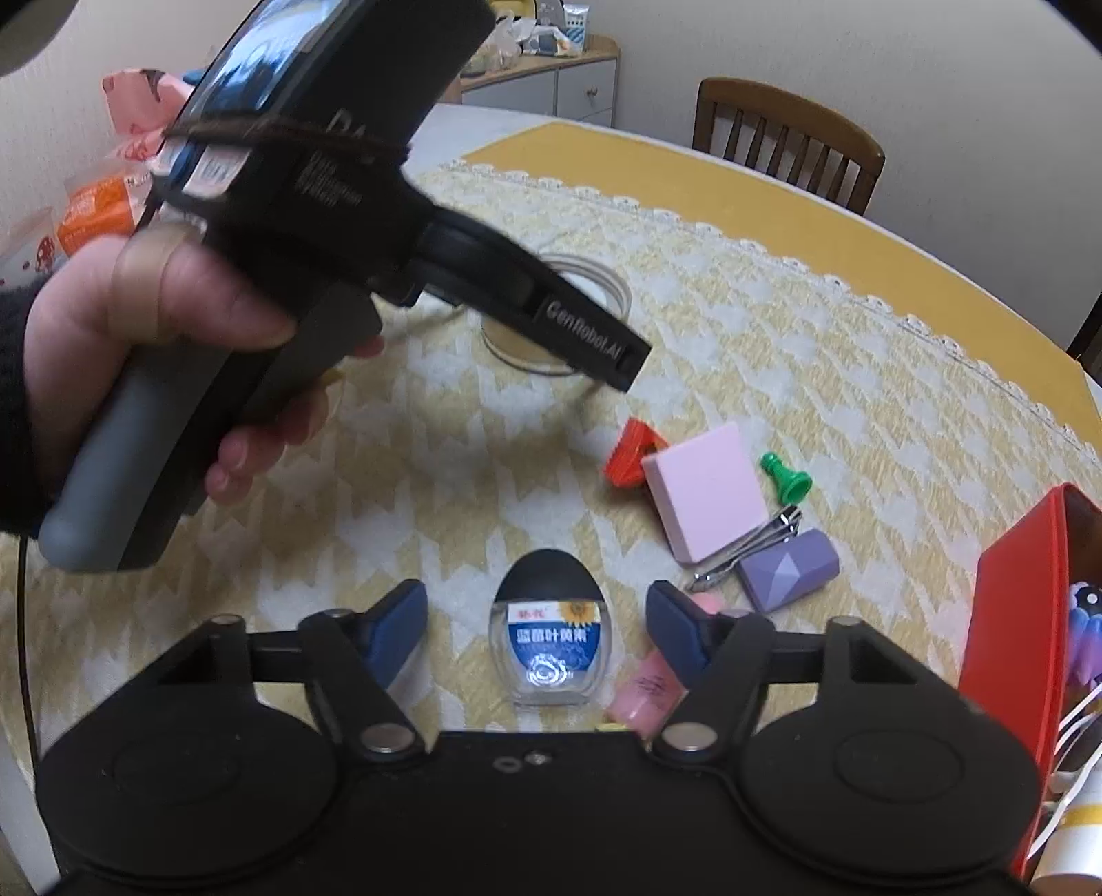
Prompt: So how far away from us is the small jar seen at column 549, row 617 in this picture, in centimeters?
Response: 15.6 cm.

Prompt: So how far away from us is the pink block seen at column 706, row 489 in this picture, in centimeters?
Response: 18.1 cm.

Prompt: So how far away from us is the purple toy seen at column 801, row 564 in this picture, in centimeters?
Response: 16.9 cm.

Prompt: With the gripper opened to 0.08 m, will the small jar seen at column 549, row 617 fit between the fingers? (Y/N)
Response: Y.

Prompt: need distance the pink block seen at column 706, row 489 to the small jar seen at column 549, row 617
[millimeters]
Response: 74 mm.

